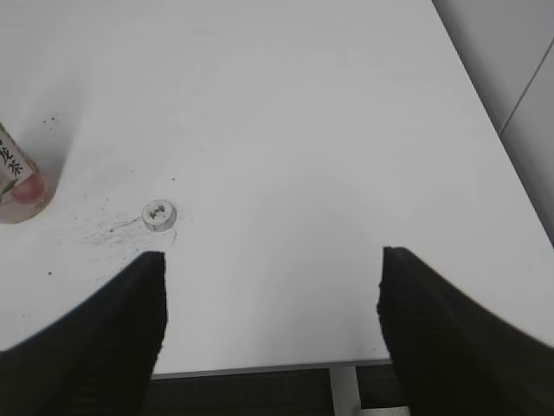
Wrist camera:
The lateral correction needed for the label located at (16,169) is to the left.
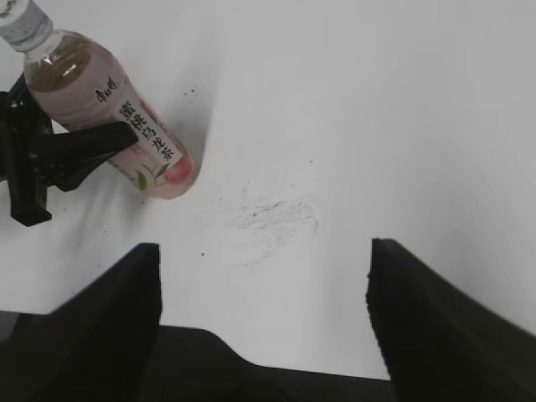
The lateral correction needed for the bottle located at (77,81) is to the left.
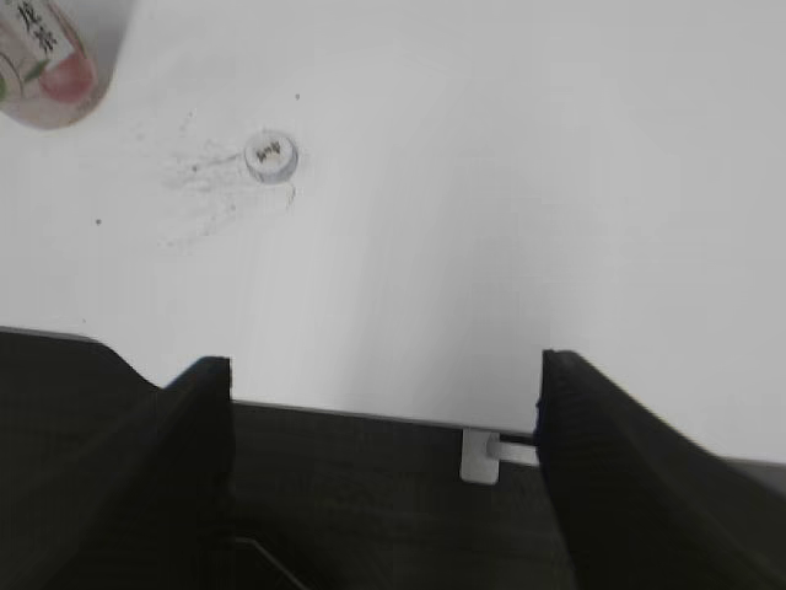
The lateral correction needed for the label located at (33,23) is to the left.
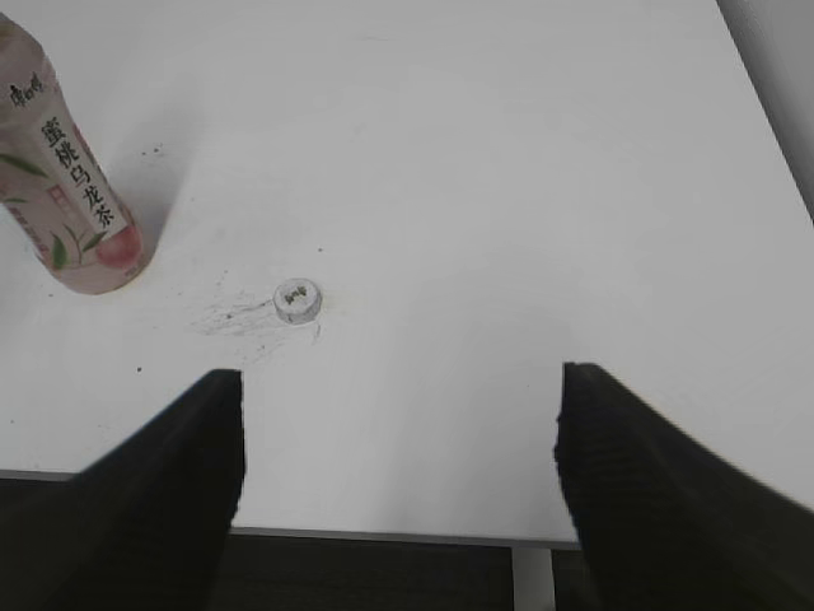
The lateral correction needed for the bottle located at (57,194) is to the left.
